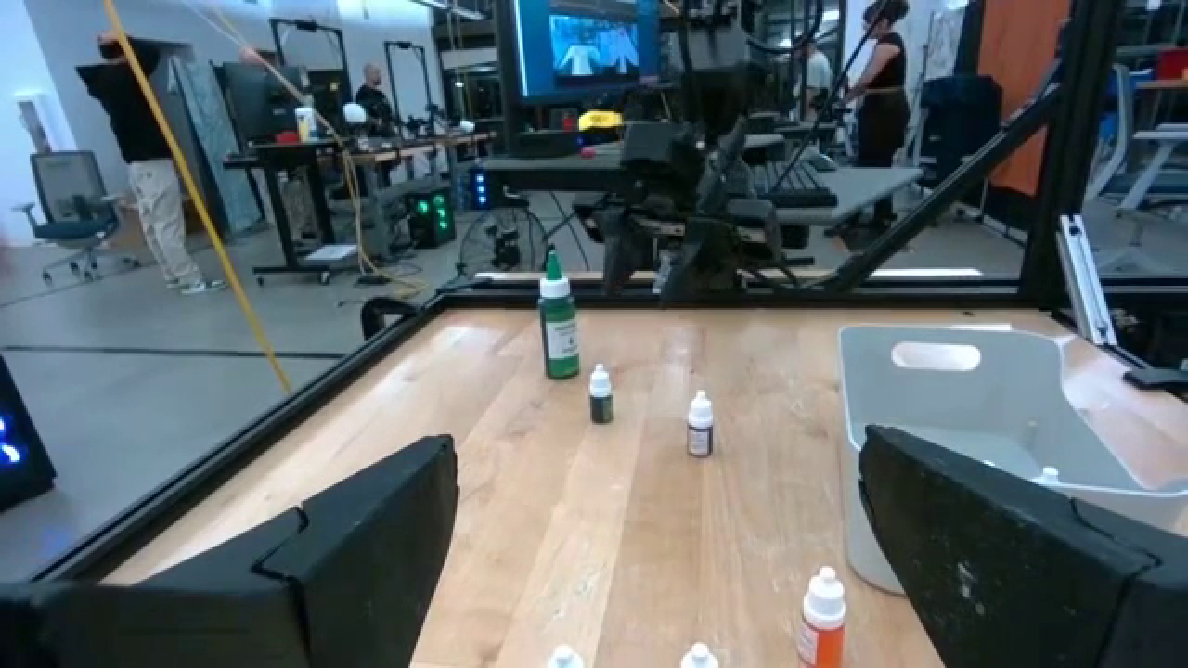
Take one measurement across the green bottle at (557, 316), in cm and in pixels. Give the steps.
True size ≈ 11.7 cm
Edge pixels: (551, 253), (563, 376)
Size in pixels = √((563 − 551)² + (376 − 253)²) = 124 px
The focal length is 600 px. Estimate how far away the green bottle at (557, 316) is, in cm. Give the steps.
Distance = focal length × true size / size in pixels = 600 × 11.7 / 124 = 56.6 cm
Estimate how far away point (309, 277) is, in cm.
439.4
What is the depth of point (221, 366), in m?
2.94
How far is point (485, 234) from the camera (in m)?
3.49
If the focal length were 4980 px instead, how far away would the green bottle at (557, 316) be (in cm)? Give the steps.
Distance = focal length × true size / size in pixels = 4980 × 11.7 / 124 = 469.9 cm
